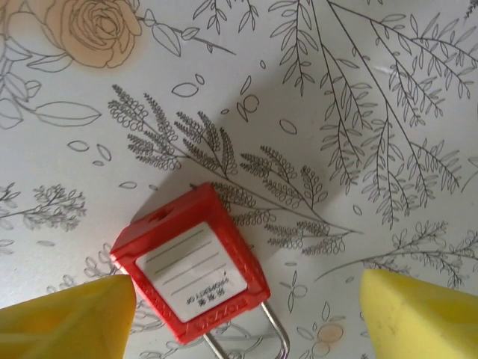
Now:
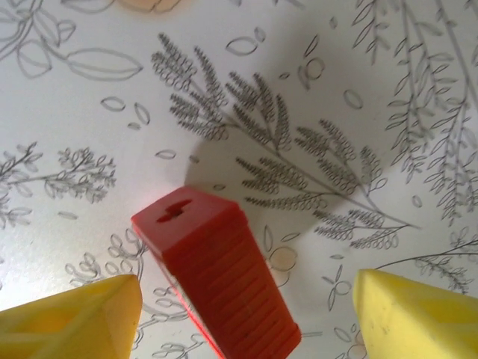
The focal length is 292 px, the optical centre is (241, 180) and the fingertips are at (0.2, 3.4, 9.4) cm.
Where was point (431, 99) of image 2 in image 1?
[357, 122]
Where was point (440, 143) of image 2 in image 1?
[371, 158]
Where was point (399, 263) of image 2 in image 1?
[350, 265]
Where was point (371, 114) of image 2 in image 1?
[306, 137]
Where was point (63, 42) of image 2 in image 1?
[31, 98]
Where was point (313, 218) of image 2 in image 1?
[265, 230]
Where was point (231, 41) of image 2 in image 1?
[175, 86]
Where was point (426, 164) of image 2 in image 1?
[361, 177]
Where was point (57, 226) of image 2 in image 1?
[37, 254]
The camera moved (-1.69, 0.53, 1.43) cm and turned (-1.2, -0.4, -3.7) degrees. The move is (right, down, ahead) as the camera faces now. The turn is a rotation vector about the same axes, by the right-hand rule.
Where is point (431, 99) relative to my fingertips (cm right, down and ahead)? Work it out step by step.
Same point in image 1: (357, 122)
Lens distortion: small
Corrected for the turn = (357, 122) rotated by (1.2, 0.4, 3.7) degrees = (364, 123)
Shift in x = 364 − 431 = -67 px
Pixels from centre = 364 − 241 = 123 px
Depth = (focal length × move right − pixels from centre × move ahead) / shift = (292 × (-1.69) − 123 × 1.43) / (-67) = (-493.48 − 175.89) / (-67) = -669.37 / (-67) = 10.0 cm
Right of the camera = (x − centre x) × depth / focal length = (431 − 241) × 10.0 / 292 = 6.5 cm
Down from the camera = (y − centre y) × depth / focal length = (99 − 180) × 10.0 / 292 = -2.8 cm
From the fingertips = (right, down, depth) − fingertips = (6.5, -2.8, 10.0) − (0.2, 3.4, 9.4) = (6.3, -6.2, 0.6) cm
Between the fingers? no
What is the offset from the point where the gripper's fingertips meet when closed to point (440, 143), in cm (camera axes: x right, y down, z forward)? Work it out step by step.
Same point in image 1: (371, 158)
Lens distortion: small
Corrected for the turn = (371, 158) rotated by (1.2, 0.4, 3.7) degrees = (375, 160)
Shift in x = 375 − 440 = -65 px
Pixels from centre = 375 − 241 = 134 px
Depth = (focal length × move right − pixels from centre × move ahead) / shift = (292 × (-1.69) − 134 × 1.43) / (-65) = (-493.48 − 191.62) / (-65) = -685.1 / (-65) = 10.5 cm
Right of the camera = (x − centre x) × depth / focal length = (440 − 241) × 10.5 / 292 = 7.2 cm
Down from the camera = (y − centre y) × depth / focal length = (143 − 180) × 10.5 / 292 = -1.3 cm
From the fingertips = (right, down, depth) − fingertips = (7.2, -1.3, 10.5) − (0.2, 3.4, 9.4) = (7.0, -4.7, 1.1) cm
Between the fingers? no
